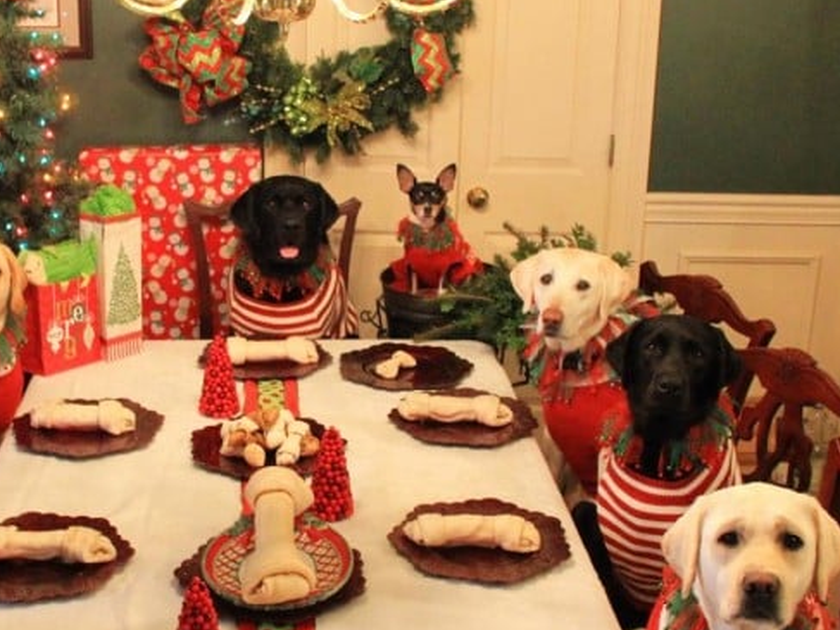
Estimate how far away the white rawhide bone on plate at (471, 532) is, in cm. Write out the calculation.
Endpoints: (400, 526), (541, 536)
Real span: about 23.6 cm
Span in the image = sqrt((541 - 400)^2 + (536 - 526)^2) = 141 px
Focal length: about 1400 px
Distance = focal length * real span / span in the image = 1400 * 23.6 / 141 = 234.3 cm
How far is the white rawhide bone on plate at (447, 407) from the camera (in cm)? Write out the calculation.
Endpoints: (395, 407), (513, 411)
Real span: about 24.4 cm
Span in the image = sqrt((513 - 395)^2 + (411 - 407)^2) = 118 px
Distance = focal length * real span / span in the image = 1400 * 24.4 / 118 = 289.5 cm
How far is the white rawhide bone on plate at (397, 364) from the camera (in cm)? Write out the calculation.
Endpoints: (375, 375), (413, 355)
Real span: about 9.9 cm
Span in the image = sqrt((413 - 375)^2 + (375 - 355)^2) = 43 px
Distance = focal length * real span / span in the image = 1400 * 9.9 / 43 = 322.3 cm
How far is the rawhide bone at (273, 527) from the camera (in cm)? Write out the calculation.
Endpoints: (278, 466), (278, 604)
Real span: about 21.3 cm
Span in the image = 604 - 466 = 138 px
Distance = focal length * real span / span in the image = 1400 * 21.3 / 138 = 216.1 cm
